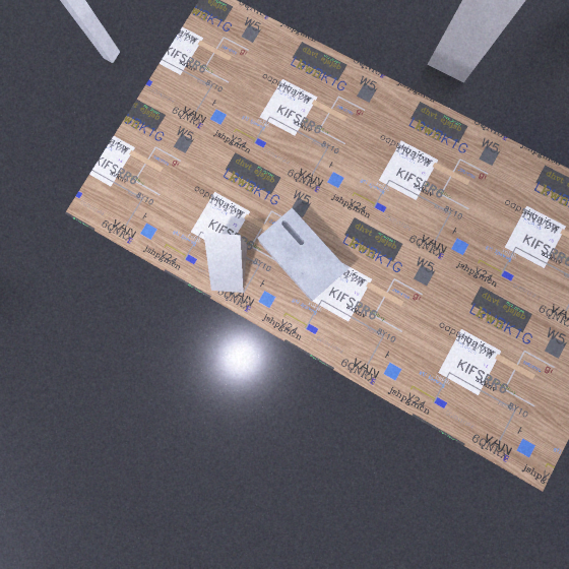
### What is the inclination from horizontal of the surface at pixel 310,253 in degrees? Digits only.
0

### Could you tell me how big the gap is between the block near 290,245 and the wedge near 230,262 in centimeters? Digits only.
3.5

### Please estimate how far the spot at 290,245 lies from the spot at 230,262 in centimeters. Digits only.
15.5

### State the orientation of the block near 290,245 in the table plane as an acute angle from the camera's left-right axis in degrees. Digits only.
49

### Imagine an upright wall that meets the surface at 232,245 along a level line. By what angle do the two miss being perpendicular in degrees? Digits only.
41

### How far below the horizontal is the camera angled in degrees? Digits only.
85

